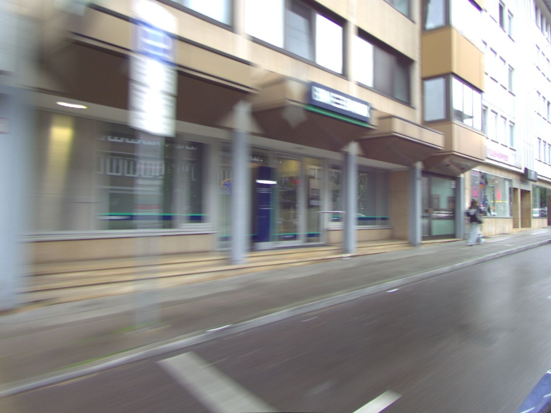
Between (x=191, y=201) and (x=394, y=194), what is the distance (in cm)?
750

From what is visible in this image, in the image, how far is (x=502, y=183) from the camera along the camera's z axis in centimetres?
1756

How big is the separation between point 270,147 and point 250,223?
6.24ft

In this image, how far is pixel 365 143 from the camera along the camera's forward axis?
9.34 m

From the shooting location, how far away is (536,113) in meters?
20.0

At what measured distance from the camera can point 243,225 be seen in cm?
692

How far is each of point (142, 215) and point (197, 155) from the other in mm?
1954

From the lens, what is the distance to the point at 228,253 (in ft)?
22.9

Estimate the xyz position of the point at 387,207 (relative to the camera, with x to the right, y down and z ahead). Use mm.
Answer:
(4021, 42, 12136)

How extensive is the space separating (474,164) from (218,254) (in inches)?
425

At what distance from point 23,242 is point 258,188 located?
4.56m

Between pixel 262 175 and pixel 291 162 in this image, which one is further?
pixel 291 162

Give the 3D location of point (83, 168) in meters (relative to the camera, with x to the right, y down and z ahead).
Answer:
(-3.36, -0.64, 6.06)

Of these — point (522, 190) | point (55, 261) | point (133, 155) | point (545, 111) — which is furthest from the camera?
point (545, 111)

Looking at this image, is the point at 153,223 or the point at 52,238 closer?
the point at 52,238

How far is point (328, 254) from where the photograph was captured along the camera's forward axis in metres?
8.60

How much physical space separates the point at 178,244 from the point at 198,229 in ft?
1.81

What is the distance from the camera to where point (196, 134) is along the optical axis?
7.38 meters

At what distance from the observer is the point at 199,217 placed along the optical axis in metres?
7.42

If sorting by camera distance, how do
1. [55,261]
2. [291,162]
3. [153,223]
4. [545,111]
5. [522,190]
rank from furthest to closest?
[545,111]
[522,190]
[291,162]
[153,223]
[55,261]

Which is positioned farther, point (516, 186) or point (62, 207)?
point (516, 186)

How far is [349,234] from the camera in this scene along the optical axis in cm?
914

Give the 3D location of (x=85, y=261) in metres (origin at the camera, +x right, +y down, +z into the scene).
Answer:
(-3.18, 0.88, 5.82)
